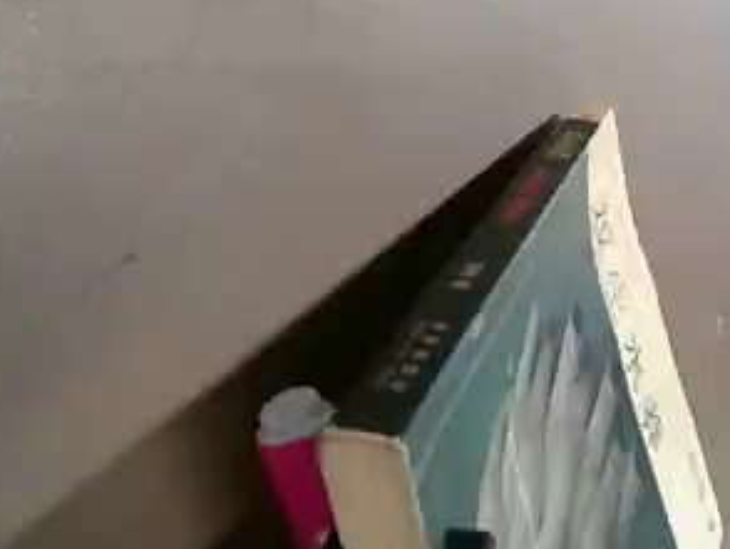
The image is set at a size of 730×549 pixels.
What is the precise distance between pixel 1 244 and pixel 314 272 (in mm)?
69

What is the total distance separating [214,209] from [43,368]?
45mm

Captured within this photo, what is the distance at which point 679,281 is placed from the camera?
384mm

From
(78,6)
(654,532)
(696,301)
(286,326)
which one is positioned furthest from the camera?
(696,301)

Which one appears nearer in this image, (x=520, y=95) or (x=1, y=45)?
(x=1, y=45)

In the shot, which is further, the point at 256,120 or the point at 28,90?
the point at 256,120

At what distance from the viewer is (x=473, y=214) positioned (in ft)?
0.831

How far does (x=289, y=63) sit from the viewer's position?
0.653 feet

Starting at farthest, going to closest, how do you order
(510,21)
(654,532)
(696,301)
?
(696,301)
(510,21)
(654,532)

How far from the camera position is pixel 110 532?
15.1 centimetres

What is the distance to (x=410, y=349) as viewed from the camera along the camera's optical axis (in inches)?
5.78

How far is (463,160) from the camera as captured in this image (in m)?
0.252

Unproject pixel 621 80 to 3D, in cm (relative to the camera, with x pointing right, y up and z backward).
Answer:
(9.8, 7.4, -35.7)

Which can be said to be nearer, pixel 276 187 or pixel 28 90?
pixel 28 90

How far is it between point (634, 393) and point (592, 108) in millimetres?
110

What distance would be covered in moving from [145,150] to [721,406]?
1.057ft

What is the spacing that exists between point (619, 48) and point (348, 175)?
193mm

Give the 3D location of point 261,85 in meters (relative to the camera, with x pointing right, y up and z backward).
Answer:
(-0.020, 0.037, -0.191)

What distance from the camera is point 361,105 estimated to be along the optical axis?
0.715 feet

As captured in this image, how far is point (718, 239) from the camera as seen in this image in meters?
0.439

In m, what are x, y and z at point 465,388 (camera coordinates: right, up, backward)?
(0.016, -0.018, -0.154)

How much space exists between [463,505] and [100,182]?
76 millimetres

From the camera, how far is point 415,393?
134 mm
